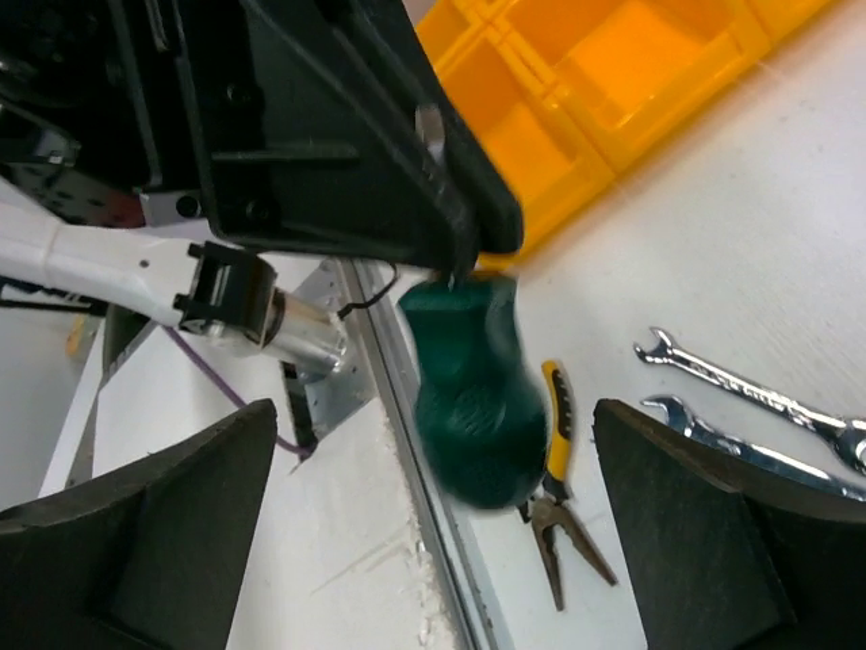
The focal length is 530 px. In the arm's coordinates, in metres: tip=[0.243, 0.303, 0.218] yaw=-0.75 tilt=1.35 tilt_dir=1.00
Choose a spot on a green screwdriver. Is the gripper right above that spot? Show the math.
Green screwdriver: pixel (467, 366)
Spot straight below the gripper: (676, 498)
Gap right in the image ≈ 0.022 m (as if seen from straight overhead; perspective puts the point's pixel left of the landing spot)
Gap up in the image ≈ 0.004 m
Image right, in the arm's axes = (cos(yaw), sin(yaw)) = (cos(-0.75), sin(-0.75)) = (0.732, -0.682)
Image up, in the arm's axes = (-sin(yaw), cos(yaw)) = (0.682, 0.732)
Move = gap right × image right + gap up × image up = 0.022 × (0.732, -0.682) + 0.004 × (0.682, 0.732) = (0.019, -0.012) m
New position = tip + move = (0.243, 0.303) + (0.019, -0.012) = (0.262, 0.291) m
Length of the move = √(0.019² + (-0.012)²) = 0.022 m
Lined up (within 0.02 m)? 0.022 ≥ 0.02, so no
